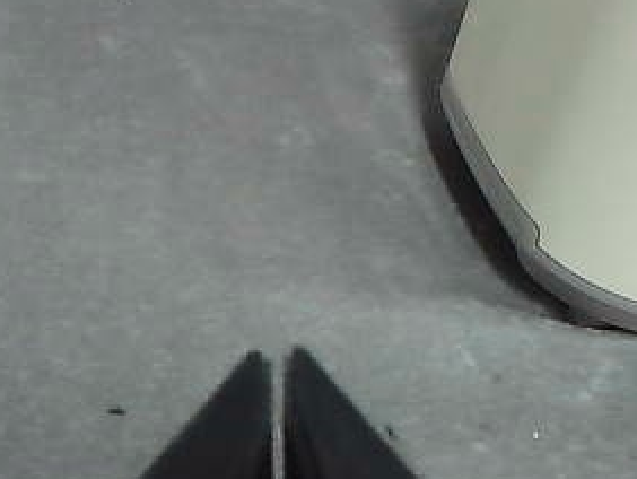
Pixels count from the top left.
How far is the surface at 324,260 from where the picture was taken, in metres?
About 0.338 m.

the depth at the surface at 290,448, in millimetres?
Roughly 111 mm.

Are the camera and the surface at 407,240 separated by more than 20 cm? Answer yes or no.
yes

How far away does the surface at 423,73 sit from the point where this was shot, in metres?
About 0.454 m.

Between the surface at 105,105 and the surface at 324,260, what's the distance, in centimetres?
About 11.0 cm.

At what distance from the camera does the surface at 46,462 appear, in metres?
About 0.257 m.

